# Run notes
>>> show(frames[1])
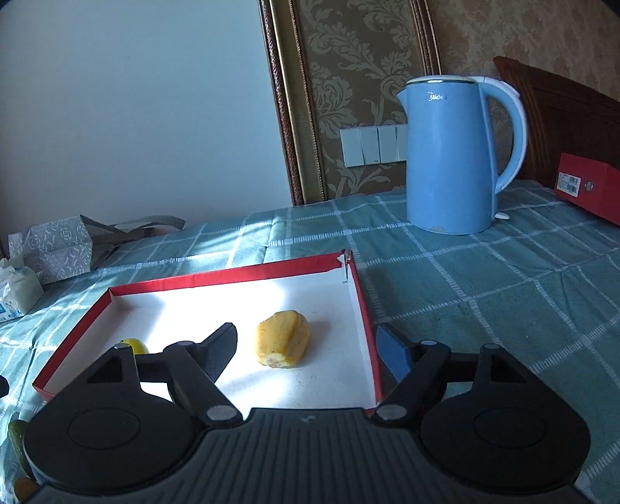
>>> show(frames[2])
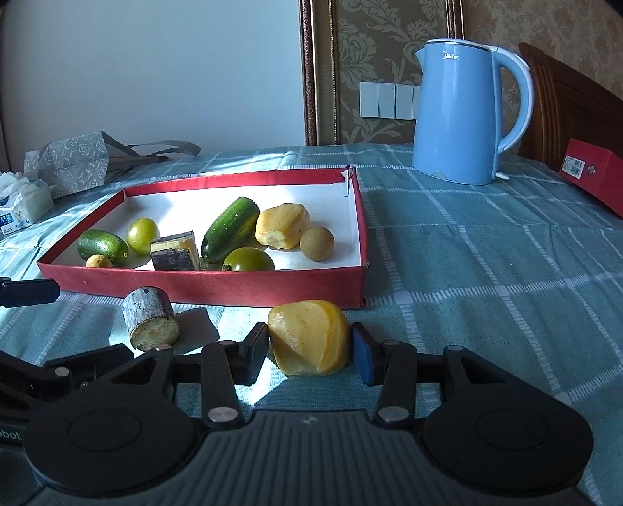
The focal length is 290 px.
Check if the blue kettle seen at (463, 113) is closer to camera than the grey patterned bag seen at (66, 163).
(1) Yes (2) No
1
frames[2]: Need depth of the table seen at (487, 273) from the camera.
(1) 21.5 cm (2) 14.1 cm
1
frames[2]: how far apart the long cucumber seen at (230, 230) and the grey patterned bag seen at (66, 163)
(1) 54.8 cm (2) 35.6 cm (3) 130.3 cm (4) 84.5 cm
1
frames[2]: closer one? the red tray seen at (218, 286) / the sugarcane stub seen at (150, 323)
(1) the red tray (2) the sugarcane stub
2
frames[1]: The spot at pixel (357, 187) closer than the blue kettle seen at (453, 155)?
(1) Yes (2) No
2
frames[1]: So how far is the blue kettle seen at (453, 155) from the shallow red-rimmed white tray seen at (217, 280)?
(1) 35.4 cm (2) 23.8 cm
1
